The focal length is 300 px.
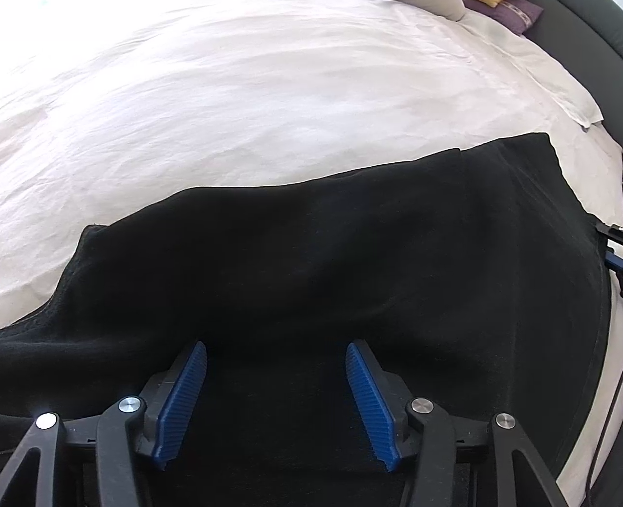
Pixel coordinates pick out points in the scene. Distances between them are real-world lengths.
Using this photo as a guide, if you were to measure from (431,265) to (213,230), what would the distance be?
0.372 feet

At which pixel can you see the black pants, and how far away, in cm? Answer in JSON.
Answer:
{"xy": [333, 258], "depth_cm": 13.9}

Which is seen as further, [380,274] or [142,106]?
[142,106]

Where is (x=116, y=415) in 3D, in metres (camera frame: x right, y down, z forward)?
(-0.048, 0.041, 0.056)

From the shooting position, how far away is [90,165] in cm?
16.8

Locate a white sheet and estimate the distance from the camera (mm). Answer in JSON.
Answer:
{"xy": [235, 100], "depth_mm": 230}

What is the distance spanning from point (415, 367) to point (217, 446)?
96 millimetres

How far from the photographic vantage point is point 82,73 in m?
0.237

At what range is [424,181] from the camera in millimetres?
182

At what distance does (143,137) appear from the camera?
18.9cm

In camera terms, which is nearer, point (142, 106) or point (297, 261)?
point (297, 261)

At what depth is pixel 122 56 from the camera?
0.859ft

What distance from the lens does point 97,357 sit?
96 millimetres

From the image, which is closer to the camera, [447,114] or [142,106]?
[142,106]

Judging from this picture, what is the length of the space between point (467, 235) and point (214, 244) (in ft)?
0.494

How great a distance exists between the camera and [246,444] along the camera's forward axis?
103 millimetres

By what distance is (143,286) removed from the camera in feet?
0.376

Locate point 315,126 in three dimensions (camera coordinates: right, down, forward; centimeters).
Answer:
(0.5, -10.1, 22.8)

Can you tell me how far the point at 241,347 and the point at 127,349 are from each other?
4.9 cm
